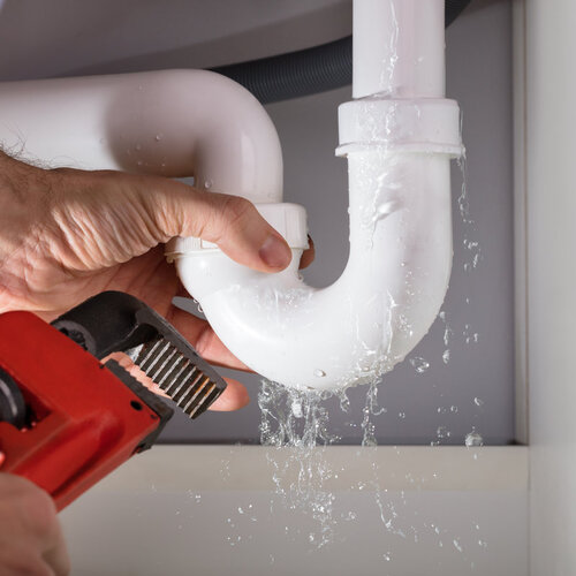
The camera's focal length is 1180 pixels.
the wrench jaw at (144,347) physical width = 2.0 cm.
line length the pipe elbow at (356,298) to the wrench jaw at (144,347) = 9.1 cm.
